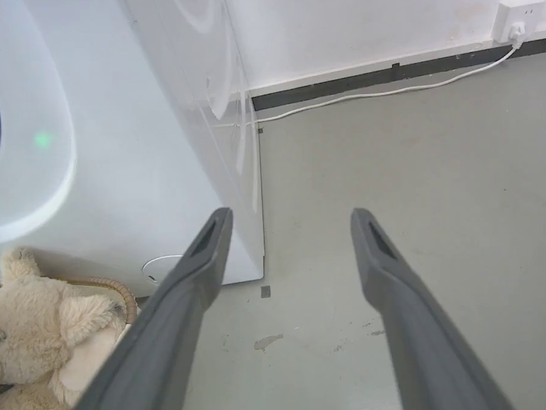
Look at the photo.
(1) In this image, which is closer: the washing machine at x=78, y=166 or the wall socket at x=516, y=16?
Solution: the washing machine
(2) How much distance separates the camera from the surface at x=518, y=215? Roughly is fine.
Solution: 497mm
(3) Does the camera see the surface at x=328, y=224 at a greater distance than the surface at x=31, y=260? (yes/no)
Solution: yes
